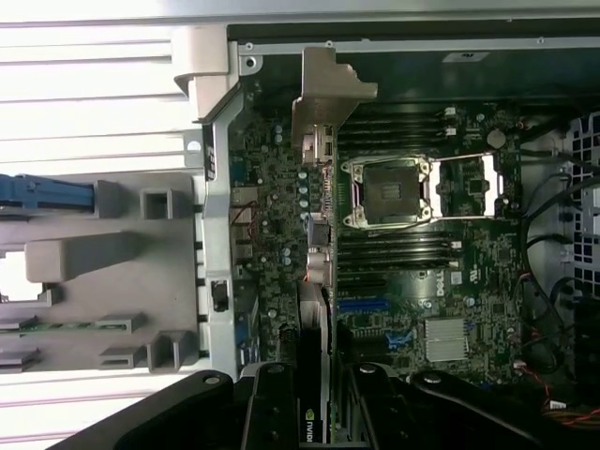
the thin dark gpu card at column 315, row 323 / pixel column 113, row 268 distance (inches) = 12.8
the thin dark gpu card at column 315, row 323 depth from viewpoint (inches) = 5.5
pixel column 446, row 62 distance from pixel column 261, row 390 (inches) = 10.4
